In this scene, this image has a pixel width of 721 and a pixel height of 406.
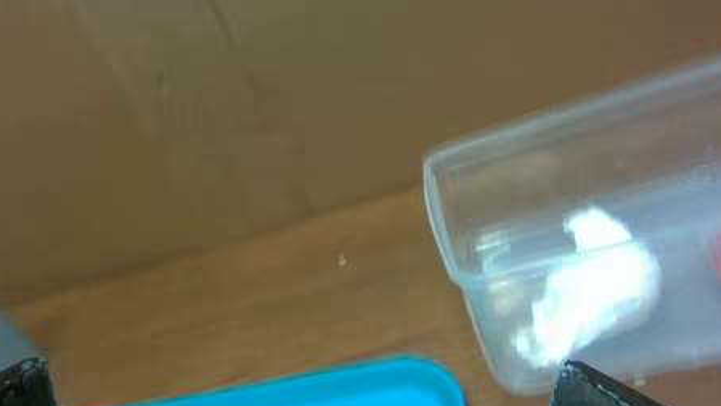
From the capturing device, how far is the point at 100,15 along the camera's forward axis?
0.549m

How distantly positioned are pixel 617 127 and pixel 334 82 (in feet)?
0.936

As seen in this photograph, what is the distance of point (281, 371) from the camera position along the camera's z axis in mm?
447

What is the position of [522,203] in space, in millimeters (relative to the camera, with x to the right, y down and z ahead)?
(144, 0, 490)

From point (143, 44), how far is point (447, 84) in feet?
1.128

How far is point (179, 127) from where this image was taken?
613mm

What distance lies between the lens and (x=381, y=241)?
0.573 m

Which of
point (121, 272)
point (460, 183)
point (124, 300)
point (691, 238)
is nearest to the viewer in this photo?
point (691, 238)

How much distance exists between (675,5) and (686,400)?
40.9 cm

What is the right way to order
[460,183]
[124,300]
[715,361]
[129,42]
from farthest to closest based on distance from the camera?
[124,300], [129,42], [460,183], [715,361]

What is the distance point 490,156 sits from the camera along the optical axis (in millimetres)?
450

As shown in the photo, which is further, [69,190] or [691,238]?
[69,190]

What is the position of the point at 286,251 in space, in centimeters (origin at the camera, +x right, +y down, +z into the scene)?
(-9.0, 5.8, 62.5)

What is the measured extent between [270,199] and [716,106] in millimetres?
459

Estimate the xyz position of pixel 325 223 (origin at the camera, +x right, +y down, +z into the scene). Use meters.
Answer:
(-0.046, 0.026, 0.651)

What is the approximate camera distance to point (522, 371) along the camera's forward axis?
346 mm

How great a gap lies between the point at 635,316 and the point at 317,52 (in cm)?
39.7

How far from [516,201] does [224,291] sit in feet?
1.098

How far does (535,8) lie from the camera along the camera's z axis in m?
0.552

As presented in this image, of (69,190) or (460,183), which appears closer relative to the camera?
(460,183)

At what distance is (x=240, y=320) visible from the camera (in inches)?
20.99

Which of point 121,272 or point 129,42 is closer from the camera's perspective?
point 129,42

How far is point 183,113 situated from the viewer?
0.604 metres
